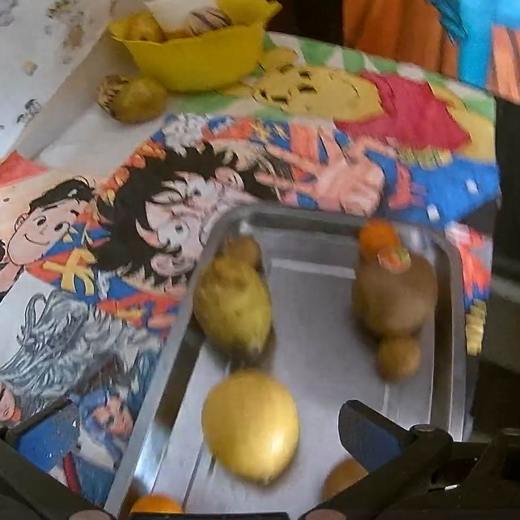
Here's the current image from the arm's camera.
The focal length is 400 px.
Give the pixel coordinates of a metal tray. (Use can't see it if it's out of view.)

(448,281)

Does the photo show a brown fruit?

yes

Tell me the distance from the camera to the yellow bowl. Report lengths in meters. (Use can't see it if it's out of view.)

0.383 m.

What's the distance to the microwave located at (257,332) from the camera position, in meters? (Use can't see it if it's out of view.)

can't see it

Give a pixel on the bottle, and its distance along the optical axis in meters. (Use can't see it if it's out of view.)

can't see it

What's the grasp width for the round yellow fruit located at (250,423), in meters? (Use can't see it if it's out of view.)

Close to 0.060 m.

